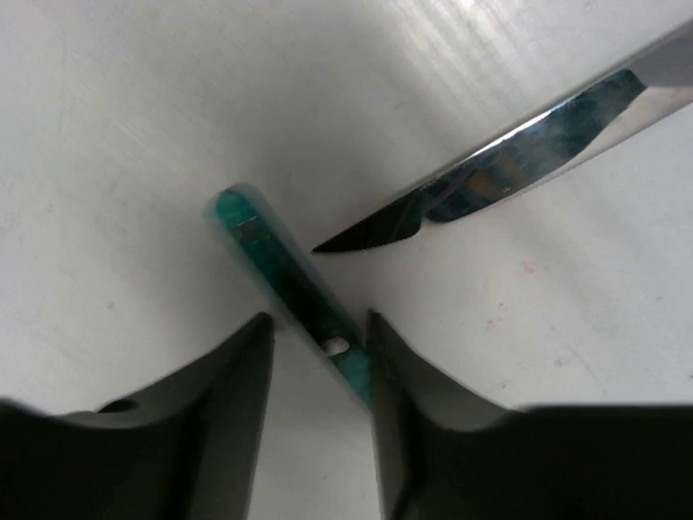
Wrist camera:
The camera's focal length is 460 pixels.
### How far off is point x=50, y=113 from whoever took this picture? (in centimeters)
12.0 centimeters

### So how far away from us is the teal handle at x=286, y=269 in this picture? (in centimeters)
13.8 centimeters

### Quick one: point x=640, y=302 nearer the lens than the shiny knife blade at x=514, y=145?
no

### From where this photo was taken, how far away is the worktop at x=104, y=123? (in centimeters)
12.1 centimeters

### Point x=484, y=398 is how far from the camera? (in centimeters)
8.0 centimeters

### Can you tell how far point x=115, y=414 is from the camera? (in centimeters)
6.5 centimeters

